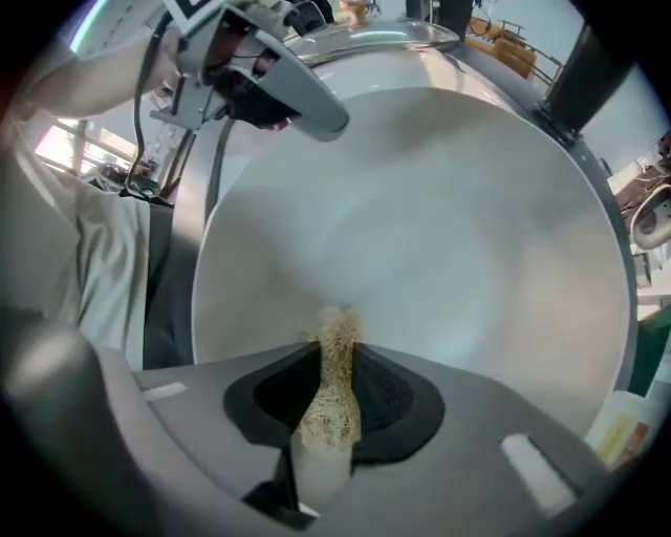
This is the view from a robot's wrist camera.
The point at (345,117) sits 9.5 centimetres from the camera.
